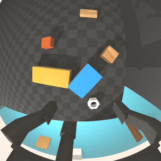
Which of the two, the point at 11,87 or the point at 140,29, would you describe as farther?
the point at 140,29

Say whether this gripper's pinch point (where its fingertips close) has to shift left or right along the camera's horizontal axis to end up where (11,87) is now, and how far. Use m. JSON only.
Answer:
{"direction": "left", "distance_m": 0.393}

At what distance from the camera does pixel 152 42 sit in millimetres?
289

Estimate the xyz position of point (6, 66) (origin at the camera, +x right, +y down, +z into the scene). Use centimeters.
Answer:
(-41.4, -7.4, 25.0)

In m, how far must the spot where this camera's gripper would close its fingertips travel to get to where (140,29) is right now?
0.762

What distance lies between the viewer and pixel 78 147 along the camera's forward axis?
1814 mm

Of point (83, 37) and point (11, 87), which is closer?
point (83, 37)

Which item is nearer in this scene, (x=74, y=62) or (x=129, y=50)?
(x=74, y=62)

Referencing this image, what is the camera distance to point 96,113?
28.6 centimetres

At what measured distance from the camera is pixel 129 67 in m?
0.659

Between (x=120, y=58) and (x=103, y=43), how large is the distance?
0.275 feet

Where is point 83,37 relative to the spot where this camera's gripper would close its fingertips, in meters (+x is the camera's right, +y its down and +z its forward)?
(0.002, -0.179, 0.123)

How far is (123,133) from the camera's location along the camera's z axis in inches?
63.24

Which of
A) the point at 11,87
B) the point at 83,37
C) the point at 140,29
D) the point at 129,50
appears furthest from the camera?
the point at 129,50

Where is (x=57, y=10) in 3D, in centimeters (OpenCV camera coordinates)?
(-10.1, -28.4, 18.7)

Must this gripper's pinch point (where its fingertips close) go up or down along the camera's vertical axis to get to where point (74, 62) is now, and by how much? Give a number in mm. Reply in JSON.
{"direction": "up", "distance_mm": 96}

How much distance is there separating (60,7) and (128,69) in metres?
0.821

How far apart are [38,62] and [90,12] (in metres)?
0.267

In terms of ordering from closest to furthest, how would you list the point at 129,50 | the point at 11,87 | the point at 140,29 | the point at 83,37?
1. the point at 83,37
2. the point at 11,87
3. the point at 140,29
4. the point at 129,50

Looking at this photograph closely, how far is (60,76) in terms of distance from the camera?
219 mm

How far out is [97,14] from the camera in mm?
189

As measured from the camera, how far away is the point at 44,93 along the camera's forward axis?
272 millimetres

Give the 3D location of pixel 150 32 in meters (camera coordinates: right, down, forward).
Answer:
(0.518, -0.364, 0.277)

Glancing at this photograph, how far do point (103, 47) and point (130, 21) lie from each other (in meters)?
0.727

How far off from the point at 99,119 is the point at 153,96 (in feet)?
1.482

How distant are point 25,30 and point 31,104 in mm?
348

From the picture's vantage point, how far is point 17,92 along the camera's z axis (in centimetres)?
28.0
